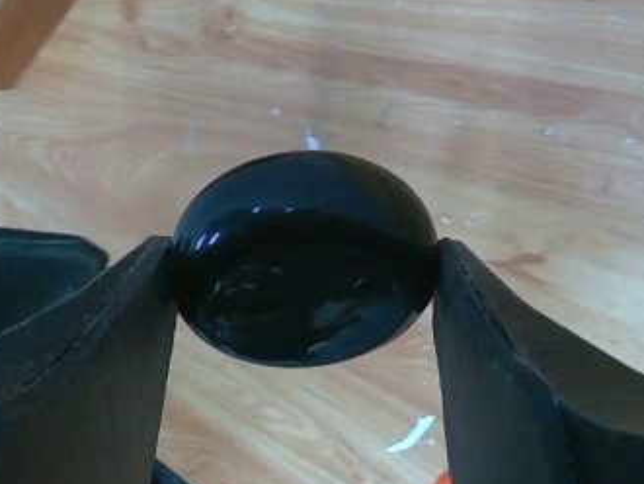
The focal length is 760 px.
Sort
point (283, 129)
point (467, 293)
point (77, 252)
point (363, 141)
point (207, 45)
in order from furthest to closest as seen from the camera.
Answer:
point (207, 45)
point (283, 129)
point (363, 141)
point (77, 252)
point (467, 293)

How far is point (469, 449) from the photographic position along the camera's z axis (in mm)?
113

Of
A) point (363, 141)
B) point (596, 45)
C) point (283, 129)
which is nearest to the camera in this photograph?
point (596, 45)

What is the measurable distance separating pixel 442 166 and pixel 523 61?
5.6 centimetres

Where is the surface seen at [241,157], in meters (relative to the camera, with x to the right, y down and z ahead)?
(-0.042, -0.044, 0.391)

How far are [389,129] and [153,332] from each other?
0.21 metres

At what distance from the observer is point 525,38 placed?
0.882ft

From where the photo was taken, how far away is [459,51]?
0.29 metres

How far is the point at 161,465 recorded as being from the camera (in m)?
0.49

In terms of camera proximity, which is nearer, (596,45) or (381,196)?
(381,196)

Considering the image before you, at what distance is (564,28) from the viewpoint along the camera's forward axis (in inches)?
10.14

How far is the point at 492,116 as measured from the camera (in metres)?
0.28

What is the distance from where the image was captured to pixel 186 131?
41.9 centimetres

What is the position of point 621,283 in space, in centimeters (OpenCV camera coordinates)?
(10.4, 1.4, 26.2)

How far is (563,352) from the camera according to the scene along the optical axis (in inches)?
3.63

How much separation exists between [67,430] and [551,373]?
0.180ft

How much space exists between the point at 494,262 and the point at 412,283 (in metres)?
0.17

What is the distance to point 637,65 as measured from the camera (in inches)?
9.57

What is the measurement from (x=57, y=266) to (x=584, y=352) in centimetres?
17.4

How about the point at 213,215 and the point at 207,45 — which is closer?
the point at 213,215

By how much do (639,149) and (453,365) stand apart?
15.8cm

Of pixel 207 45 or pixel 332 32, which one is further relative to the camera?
pixel 207 45

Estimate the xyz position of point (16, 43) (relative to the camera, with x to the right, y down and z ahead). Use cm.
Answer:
(-20.4, -13.2, 49.8)
